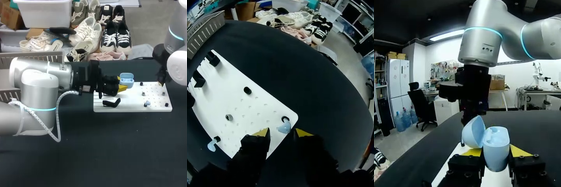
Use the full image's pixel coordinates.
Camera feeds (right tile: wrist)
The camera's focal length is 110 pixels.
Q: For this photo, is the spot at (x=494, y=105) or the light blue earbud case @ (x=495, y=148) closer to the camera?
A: It looks like the light blue earbud case @ (x=495, y=148) is nearer.
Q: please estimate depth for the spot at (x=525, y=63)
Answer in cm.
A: The spot at (x=525, y=63) sits about 261.7 cm away.
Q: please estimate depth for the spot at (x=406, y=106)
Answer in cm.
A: The camera is 301.0 cm from the spot at (x=406, y=106).
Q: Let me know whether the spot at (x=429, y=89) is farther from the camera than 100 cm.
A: yes
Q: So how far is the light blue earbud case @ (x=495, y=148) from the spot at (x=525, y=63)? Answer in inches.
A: I get 121.9 in.
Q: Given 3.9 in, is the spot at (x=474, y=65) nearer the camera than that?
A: no
